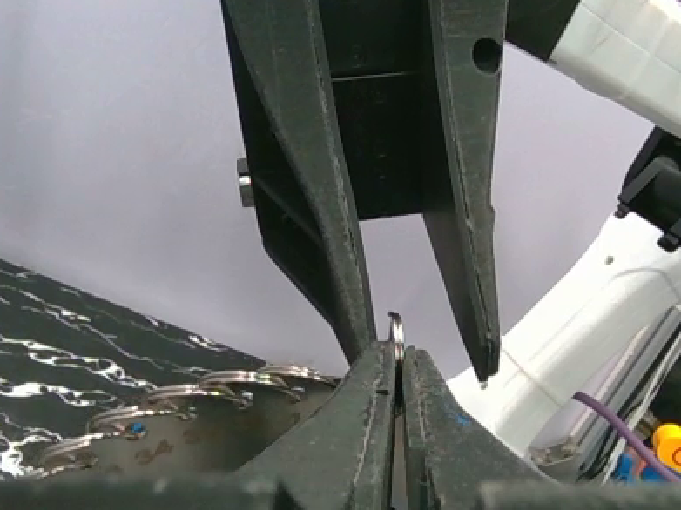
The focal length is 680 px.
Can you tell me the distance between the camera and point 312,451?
8.7 centimetres

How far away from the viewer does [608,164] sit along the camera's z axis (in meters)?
0.680

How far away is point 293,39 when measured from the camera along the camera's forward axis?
17.0 cm

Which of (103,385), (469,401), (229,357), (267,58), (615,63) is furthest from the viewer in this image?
(229,357)

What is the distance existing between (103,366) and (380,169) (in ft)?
1.576

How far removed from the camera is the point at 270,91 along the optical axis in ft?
0.560

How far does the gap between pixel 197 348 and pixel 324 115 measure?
572 millimetres

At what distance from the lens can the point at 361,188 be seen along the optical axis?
0.220 m

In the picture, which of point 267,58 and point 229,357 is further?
point 229,357

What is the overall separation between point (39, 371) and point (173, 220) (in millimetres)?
205

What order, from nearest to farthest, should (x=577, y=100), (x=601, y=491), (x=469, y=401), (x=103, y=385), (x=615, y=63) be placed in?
(x=601, y=491) < (x=615, y=63) < (x=469, y=401) < (x=103, y=385) < (x=577, y=100)

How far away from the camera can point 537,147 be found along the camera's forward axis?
26.74 inches

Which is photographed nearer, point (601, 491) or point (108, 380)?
point (601, 491)

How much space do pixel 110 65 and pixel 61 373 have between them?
29.0 cm

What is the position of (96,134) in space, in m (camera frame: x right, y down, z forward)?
(-0.236, -0.117, 0.693)

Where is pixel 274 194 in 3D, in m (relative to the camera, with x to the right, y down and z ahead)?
(-0.018, -0.017, 0.198)

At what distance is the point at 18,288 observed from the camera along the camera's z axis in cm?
67.8

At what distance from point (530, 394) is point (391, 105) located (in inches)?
11.27

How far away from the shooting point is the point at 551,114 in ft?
2.186

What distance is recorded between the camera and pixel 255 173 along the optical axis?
201 millimetres

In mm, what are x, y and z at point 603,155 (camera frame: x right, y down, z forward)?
(269, -102, 678)

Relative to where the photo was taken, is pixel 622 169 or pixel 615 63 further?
pixel 622 169

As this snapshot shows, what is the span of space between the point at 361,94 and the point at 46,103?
0.572 metres
